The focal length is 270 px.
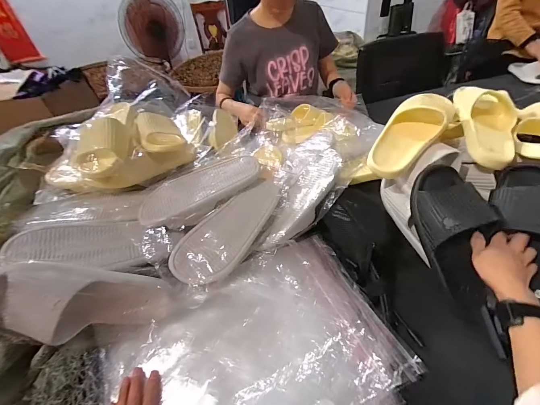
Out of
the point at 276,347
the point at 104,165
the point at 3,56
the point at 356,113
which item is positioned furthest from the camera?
the point at 3,56

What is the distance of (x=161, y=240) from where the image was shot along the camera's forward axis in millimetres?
498

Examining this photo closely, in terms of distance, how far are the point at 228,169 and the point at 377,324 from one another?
0.402 meters

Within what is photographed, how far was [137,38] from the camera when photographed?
6.581 feet

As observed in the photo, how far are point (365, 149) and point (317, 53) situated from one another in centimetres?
70.1

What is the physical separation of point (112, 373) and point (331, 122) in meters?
0.679

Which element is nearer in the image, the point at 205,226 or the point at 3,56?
the point at 205,226

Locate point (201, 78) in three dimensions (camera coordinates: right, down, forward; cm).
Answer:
(-58.3, -104.9, 230.0)

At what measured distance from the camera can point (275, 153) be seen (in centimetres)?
64.0

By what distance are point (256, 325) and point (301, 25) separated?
41.48 inches

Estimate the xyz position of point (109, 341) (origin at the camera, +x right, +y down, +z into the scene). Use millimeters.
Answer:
(-270, 233, 456)

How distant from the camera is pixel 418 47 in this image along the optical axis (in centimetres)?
140.9

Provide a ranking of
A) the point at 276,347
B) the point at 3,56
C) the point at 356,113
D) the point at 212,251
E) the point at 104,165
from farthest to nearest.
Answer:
1. the point at 3,56
2. the point at 356,113
3. the point at 104,165
4. the point at 212,251
5. the point at 276,347

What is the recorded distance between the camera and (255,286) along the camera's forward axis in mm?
518

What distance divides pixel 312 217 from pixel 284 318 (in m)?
0.212

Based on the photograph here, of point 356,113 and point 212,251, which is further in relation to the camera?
point 356,113

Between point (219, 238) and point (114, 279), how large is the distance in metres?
0.188

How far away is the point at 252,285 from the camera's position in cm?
52.0

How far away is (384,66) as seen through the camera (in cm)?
140.3

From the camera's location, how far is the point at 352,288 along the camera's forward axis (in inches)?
19.43

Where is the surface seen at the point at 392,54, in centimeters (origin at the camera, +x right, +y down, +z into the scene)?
(62.5, -75.5, 138.5)

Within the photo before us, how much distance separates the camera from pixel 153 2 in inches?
88.97

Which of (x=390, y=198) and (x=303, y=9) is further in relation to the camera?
(x=303, y=9)
